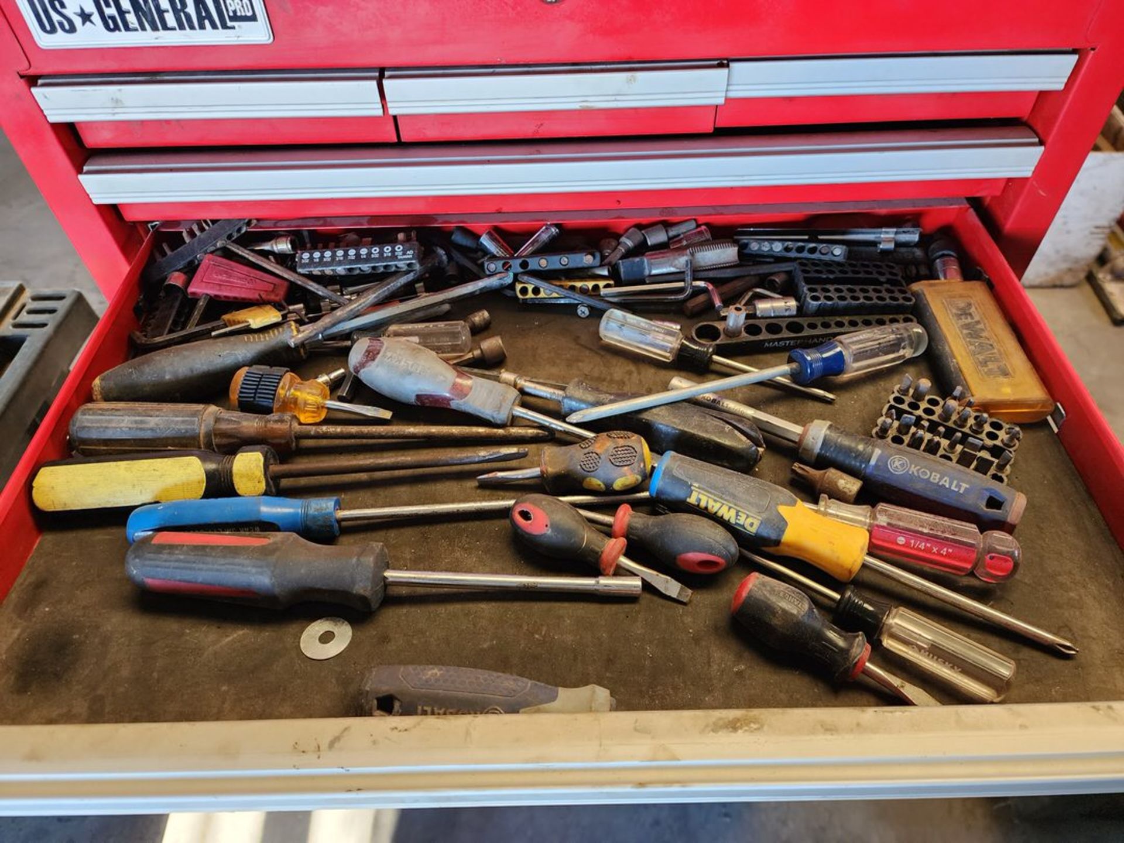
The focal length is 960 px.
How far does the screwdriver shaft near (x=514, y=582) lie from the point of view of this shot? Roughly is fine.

It's about 48 cm away.

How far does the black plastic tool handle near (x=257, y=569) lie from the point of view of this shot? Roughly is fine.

It's about 46 cm away.

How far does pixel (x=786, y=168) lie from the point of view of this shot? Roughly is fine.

It's about 59 cm away.

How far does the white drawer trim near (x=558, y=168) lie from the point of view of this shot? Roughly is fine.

It's about 59 cm away.

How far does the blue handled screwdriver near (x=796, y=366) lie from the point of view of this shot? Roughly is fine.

It's about 57 cm away.

